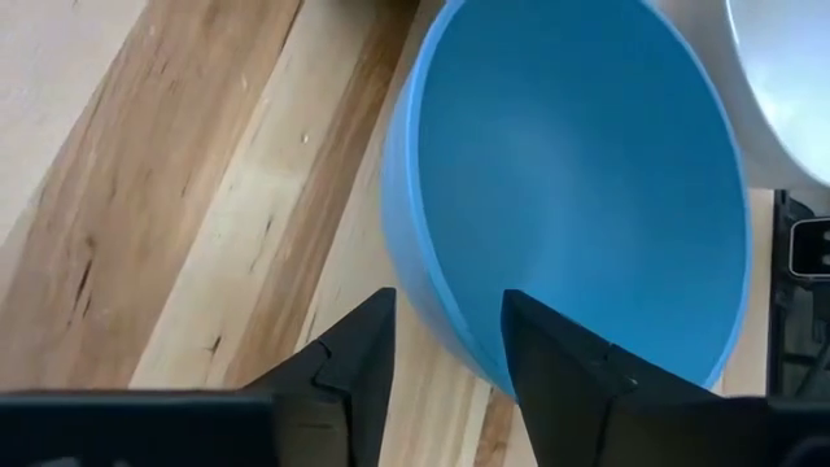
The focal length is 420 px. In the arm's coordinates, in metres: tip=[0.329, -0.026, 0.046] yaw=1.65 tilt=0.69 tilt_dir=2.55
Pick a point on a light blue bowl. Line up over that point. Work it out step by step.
Light blue bowl: pixel (563, 195)
Where the gripper would land: (456, 310)
Gap right in the picture ≈ 0.083 m
Gap up in the picture ≈ 0.052 m
Picture right, in the arm's axes = (cos(yaw), sin(yaw)) = (cos(1.65), sin(1.65)) = (-0.079, 0.997)
Picture up, in the arm's axes = (-sin(yaw), cos(yaw)) = (-0.997, -0.079)
Move = gap right · picture right + gap up · picture up = 0.083 · (-0.079, 0.997) + 0.052 · (-0.997, -0.079) = (-0.058, 0.079) m
Target = tip + move = (0.329, -0.026) + (-0.058, 0.079) = (0.271, 0.053) m
Length of the move = √((-0.058)² + 0.079²) = 0.098 m
Lined up before the move (within 0.02 m)? 0.098 ≥ 0.02, so no
